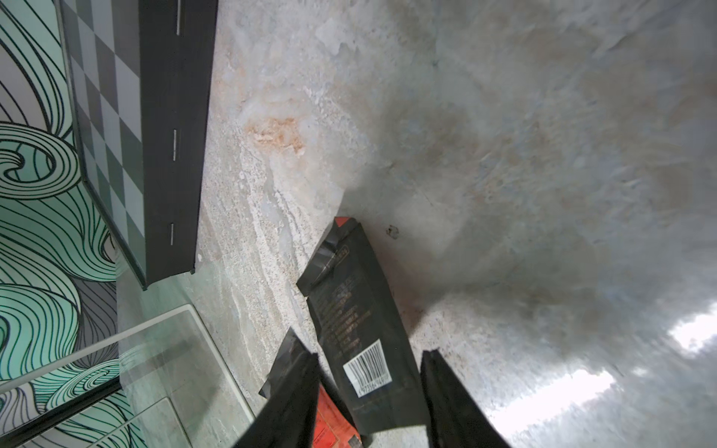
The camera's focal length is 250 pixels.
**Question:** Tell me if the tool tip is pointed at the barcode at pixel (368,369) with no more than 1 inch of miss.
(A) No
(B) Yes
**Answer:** (B) Yes

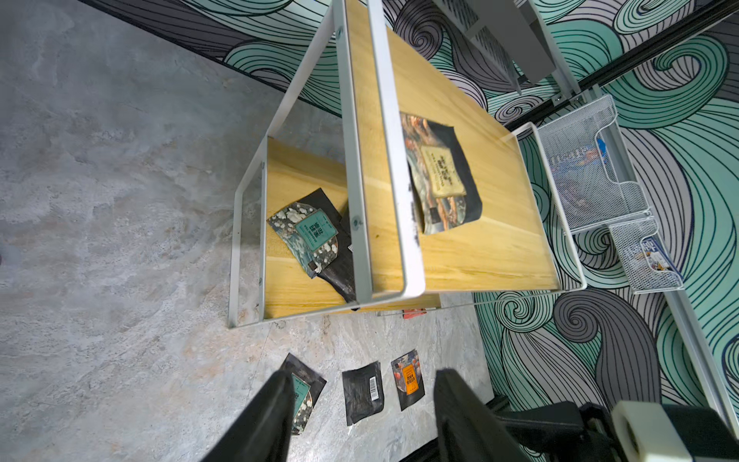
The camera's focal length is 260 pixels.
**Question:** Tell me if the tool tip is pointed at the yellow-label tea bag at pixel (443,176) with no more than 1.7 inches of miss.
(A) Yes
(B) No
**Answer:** (B) No

